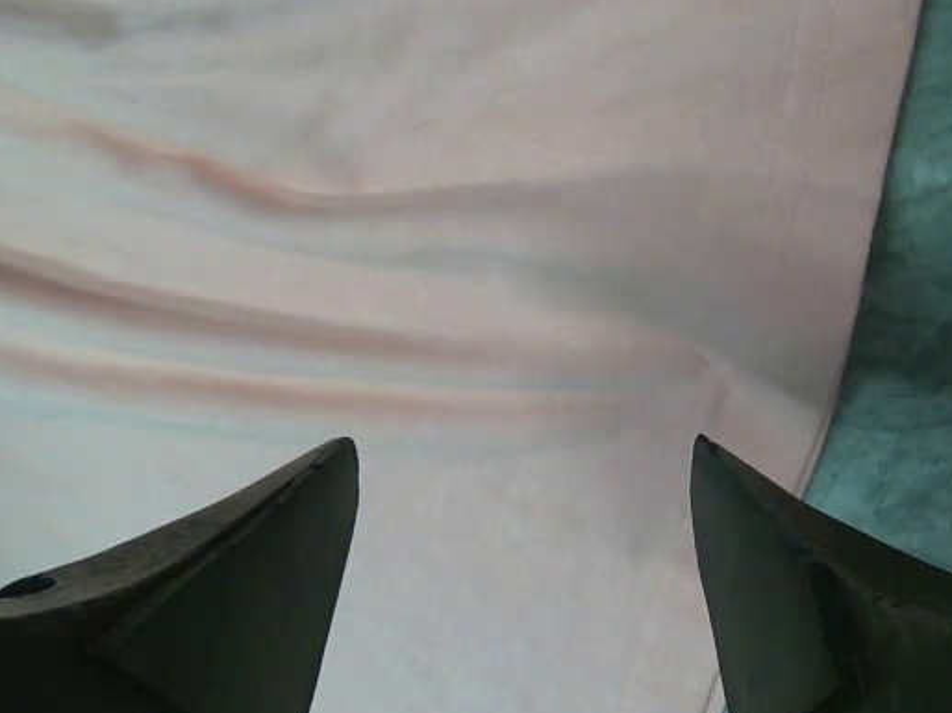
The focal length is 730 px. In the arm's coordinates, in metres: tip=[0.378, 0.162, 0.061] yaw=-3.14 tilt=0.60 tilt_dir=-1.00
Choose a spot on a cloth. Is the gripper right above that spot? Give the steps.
Cloth: pixel (504, 204)
Going straight down, the gripper lands at: (597, 364)
Gap right in the image ≈ -0.026 m
Gap up in the image ≈ 0.041 m
Image right, in the arm's axes = (cos(yaw), sin(yaw)) = (cos(-3.14), sin(-3.14)) = (-1.000, -0.002)
Image up, in the arm's axes = (-sin(yaw), cos(yaw)) = (0.002, -1.000)
Move = gap right · image right + gap up · image up = -0.026 · (-1.000, -0.002) + 0.041 · (0.002, -1.000) = (0.026, -0.041) m
Target = tip + move = (0.378, 0.162) + (0.026, -0.041) = (0.404, 0.121) m
Distance to move = √(0.026² + (-0.041)²) = 0.049 m
Lined up (within 0.02 m)? 0.049 ≥ 0.02, so no
